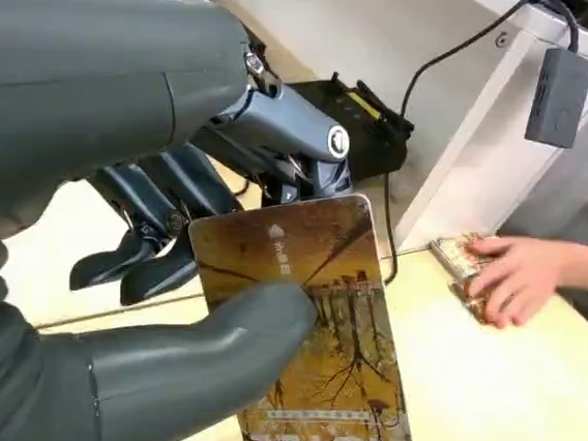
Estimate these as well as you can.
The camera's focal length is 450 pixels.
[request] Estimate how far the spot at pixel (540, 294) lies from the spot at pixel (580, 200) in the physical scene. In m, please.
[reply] 0.203 m.
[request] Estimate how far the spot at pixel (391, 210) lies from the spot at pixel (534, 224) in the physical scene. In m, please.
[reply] 0.255 m.
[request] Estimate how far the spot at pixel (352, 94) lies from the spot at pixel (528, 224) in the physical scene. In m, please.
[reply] 0.335 m.
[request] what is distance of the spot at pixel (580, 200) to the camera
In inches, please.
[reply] 24.4 in.
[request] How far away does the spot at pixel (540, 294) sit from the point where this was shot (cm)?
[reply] 50.3 cm.
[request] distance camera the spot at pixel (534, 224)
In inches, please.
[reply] 26.6 in.
